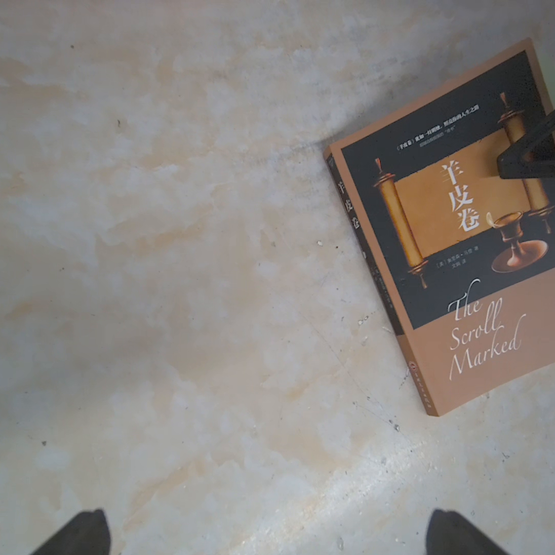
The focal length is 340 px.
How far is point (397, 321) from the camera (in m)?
0.25
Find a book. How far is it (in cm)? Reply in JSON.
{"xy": [483, 257], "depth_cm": 25.1}
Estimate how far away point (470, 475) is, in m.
0.26
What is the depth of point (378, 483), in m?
0.24
